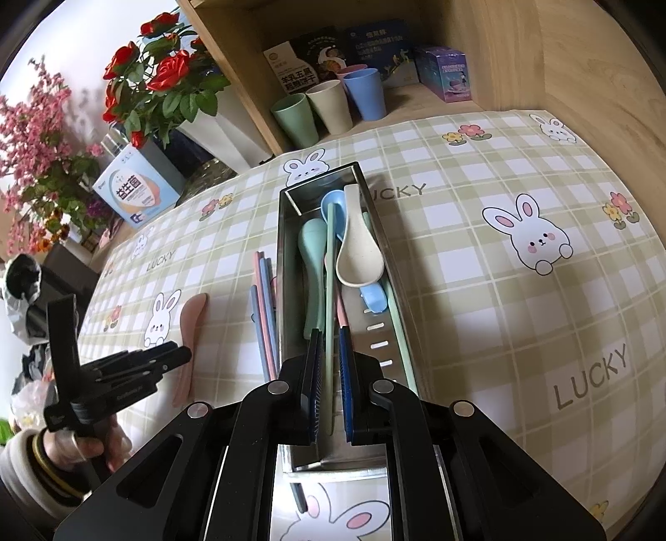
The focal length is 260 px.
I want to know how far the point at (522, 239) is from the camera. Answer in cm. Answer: 18.8 cm
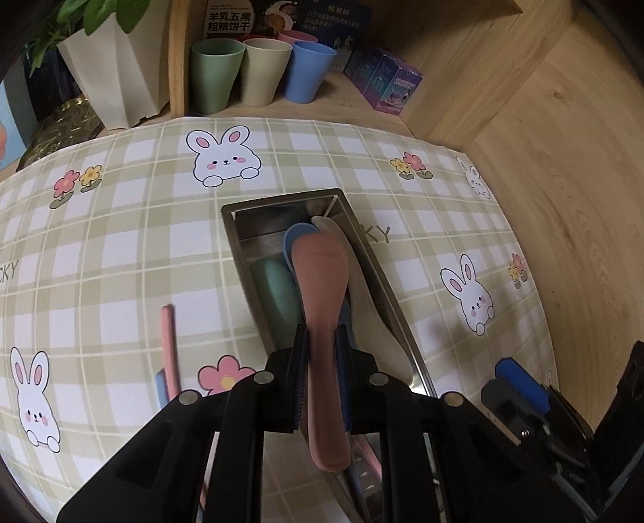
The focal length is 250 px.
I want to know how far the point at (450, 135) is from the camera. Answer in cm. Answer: 39.0 cm
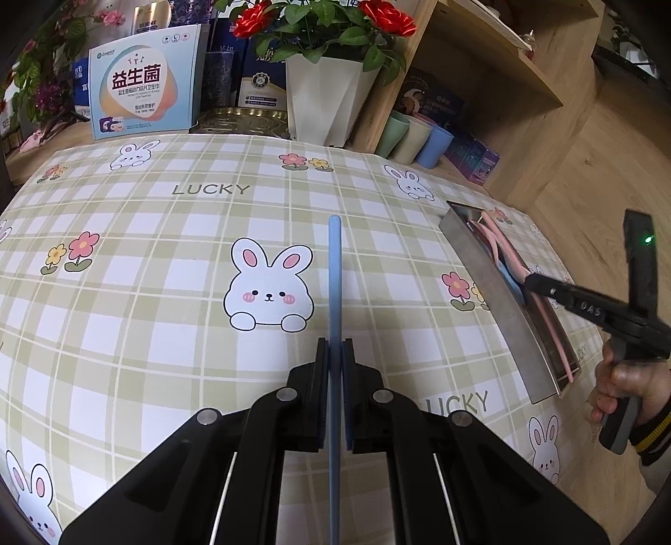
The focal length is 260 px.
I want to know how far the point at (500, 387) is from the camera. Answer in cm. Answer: 20.0 cm
